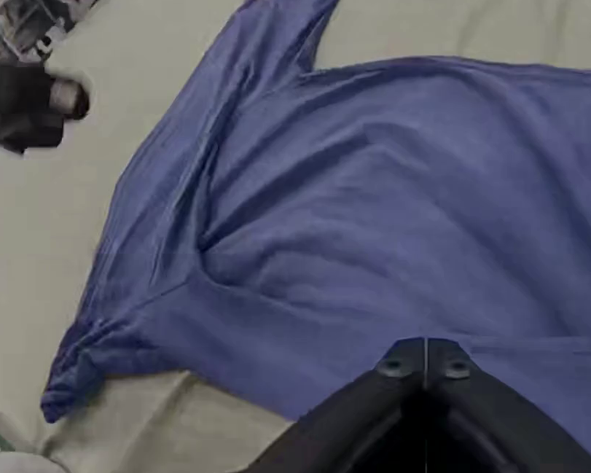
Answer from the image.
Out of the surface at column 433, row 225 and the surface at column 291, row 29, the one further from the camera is the surface at column 291, row 29.
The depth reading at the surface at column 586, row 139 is 0.234 meters.
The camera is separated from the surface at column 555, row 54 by 0.279 meters.
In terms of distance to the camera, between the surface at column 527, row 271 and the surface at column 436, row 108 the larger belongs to the surface at column 436, row 108.
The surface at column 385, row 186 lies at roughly 0.300 meters from the camera.
